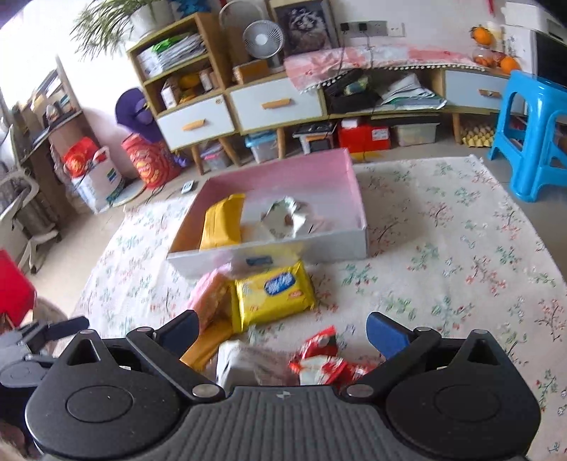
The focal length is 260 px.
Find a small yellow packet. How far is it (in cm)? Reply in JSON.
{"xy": [272, 295], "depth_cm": 26.4}
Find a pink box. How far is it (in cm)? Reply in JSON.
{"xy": [321, 179], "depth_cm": 42.5}
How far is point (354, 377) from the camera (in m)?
0.179
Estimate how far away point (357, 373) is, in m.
0.180
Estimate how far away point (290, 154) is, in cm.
120.6
